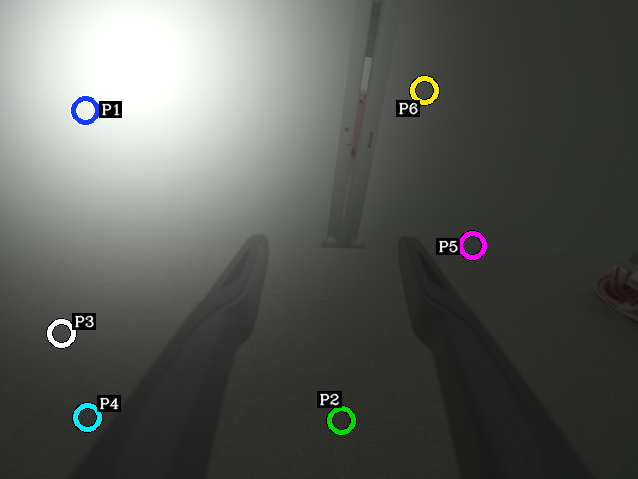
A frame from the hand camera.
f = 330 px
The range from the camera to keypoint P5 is 88 cm.
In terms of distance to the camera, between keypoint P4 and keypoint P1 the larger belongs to keypoint P1.
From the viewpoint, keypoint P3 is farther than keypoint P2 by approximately 4 cm.
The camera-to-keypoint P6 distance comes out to 68 cm.
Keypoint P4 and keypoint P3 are 10 cm apart.
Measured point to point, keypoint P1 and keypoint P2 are 70 cm apart.
